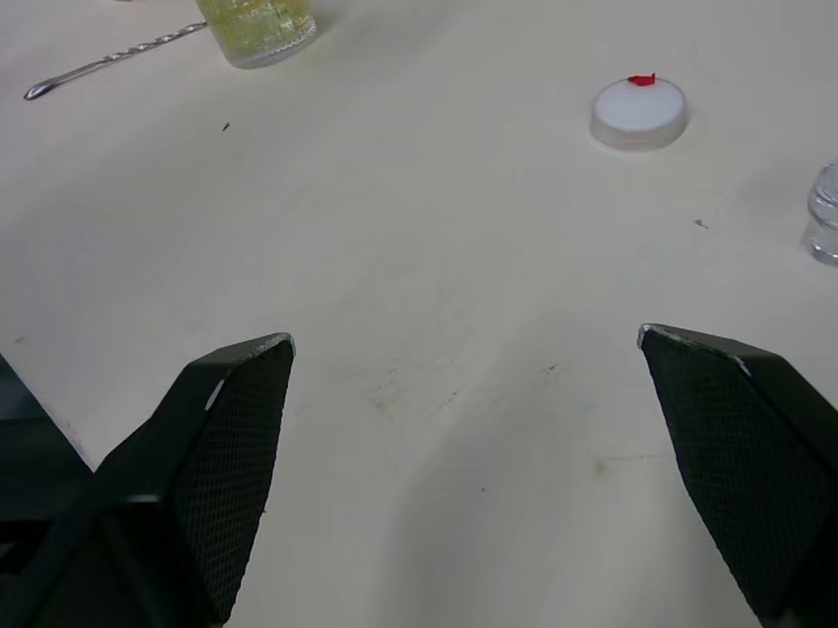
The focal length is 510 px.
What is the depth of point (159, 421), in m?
0.064
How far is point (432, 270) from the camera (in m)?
0.211
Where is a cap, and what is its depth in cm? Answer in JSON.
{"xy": [638, 110], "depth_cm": 22.6}
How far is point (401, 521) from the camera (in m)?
0.151
